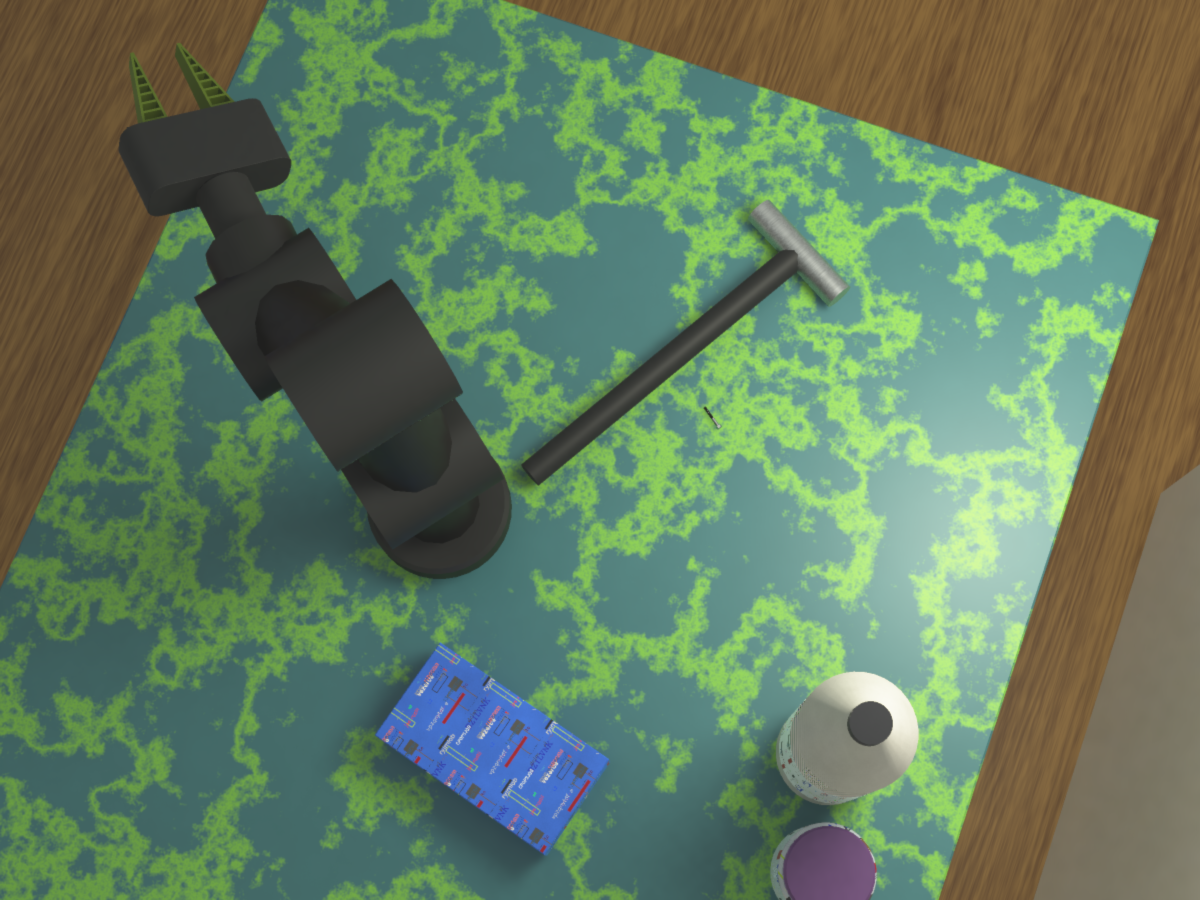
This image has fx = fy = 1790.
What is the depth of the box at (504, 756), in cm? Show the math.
Physical span ≈ 17.5 cm
Edges: (408, 689), (578, 808)
Apparent span = √((578 - 408)² + (808 - 689)²) = 208 px
Depth = focal length × physical span / apparent span = 1790 × 17.5 / 208 = 150.6 cm
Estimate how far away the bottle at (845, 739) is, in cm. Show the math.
Physical span ≈ 8.3 cm
Edges: (819, 686), (871, 791)
Apparent span = √((871 - 819)² + (791 - 686)²) = 117 px
Depth = focal length × physical span / apparent span = 1790 × 8.3 / 117 = 127.0 cm
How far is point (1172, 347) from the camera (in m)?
2.50
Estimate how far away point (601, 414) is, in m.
1.59
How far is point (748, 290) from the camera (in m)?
1.61
